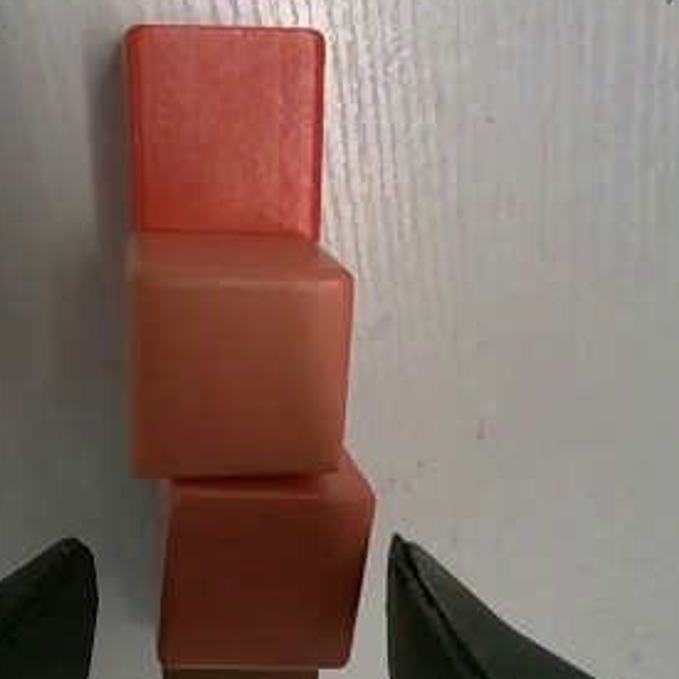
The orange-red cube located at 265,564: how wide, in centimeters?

2.9

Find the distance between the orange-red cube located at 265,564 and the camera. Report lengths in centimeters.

14.0

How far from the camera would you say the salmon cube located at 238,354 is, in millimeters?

129

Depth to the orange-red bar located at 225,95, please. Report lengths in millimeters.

145

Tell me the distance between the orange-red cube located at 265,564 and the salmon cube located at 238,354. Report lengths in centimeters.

3.1

